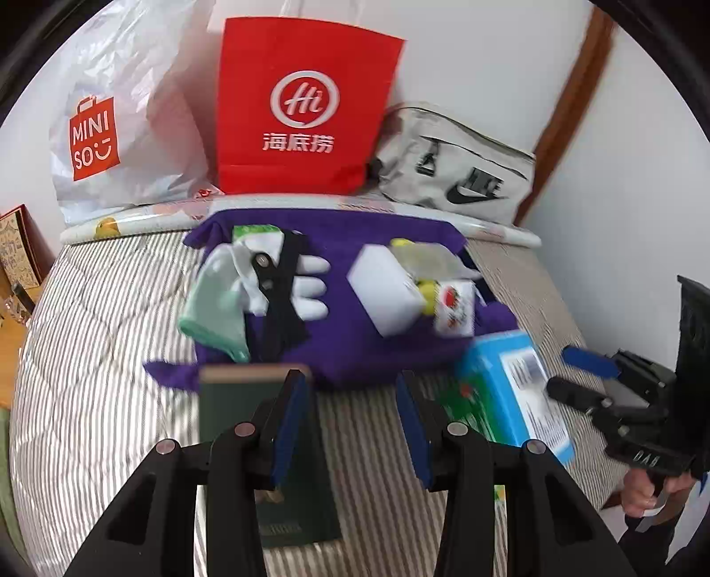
Input: How far is the surface at (254, 270) from where the picture was taken?
A: 15.9 inches
B: 5.3 inches
C: 9.1 inches
D: 27.6 inches
Output: C: 9.1 inches
Input: The surface at (282, 181) is how far from the camera?
A: 60.6 inches
B: 14.3 inches
C: 29.4 inches
Output: B: 14.3 inches
Input: What's the distance to the surface at (400, 328) from the camera position?
A: 15.3 inches
B: 10.5 inches
Output: B: 10.5 inches
Input: The surface at (378, 156) closer than the surface at (231, 250)?
A: Yes
B: No
Output: B: No
Input: Depth to the surface at (407, 344), please.
A: 10.8 inches
B: 18.7 inches
Output: A: 10.8 inches
Input: Give me the depth of the surface at (439, 243).
A: 32.1 inches
B: 14.8 inches
C: 6.8 inches
D: 3.1 inches
Output: B: 14.8 inches
Input: Calculate the distance from the surface at (407, 344) to the surface at (231, 250).
A: 7.5 inches
B: 4.1 inches
Output: A: 7.5 inches
Input: How far are the surface at (400, 328) and the surface at (378, 156) from each other?
A: 52.3 inches
B: 31.4 inches
C: 11.4 inches
D: 18.9 inches
Output: C: 11.4 inches
